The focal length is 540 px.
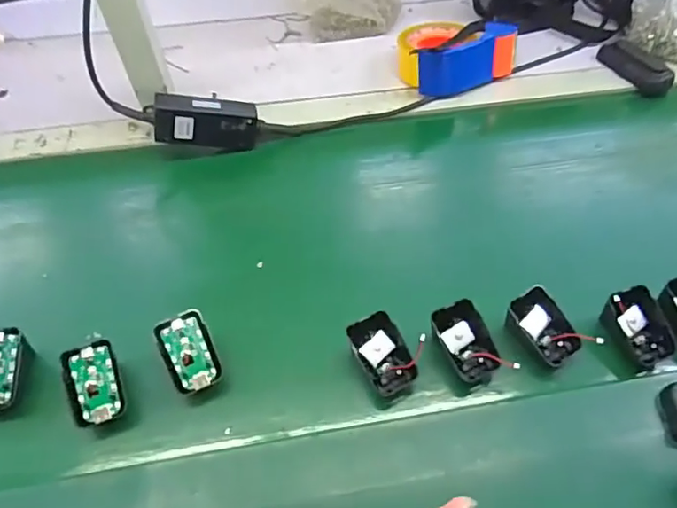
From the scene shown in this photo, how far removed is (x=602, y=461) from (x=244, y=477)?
29.0cm

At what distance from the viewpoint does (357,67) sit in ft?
2.560

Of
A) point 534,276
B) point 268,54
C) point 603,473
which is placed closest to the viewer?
point 603,473

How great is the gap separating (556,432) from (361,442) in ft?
0.539

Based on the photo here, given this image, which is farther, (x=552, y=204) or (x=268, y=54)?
(x=268, y=54)

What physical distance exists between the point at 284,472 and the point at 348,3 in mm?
653

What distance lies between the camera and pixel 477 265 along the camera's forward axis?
621mm

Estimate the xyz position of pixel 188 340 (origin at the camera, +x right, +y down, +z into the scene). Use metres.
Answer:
(-0.132, 0.077, 0.491)

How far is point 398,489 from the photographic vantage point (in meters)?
0.419

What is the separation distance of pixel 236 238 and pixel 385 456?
13.54 inches

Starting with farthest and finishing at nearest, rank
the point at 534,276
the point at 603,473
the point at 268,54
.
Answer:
the point at 268,54
the point at 534,276
the point at 603,473

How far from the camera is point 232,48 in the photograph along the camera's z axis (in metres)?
0.843

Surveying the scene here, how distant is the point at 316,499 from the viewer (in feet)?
1.364

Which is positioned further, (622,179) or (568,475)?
(622,179)

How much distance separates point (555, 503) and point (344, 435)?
17.4 cm

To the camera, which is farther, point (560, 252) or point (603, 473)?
point (560, 252)

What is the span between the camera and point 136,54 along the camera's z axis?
0.624 metres

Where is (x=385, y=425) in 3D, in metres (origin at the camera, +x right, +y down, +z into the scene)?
(0.040, 0.146, 0.456)

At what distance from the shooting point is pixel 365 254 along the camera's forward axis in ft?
2.134

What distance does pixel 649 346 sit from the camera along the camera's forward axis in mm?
480

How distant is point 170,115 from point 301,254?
0.716 feet

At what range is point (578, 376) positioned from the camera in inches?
18.90

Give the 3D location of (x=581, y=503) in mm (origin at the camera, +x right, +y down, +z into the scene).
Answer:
(190, 195, 410)
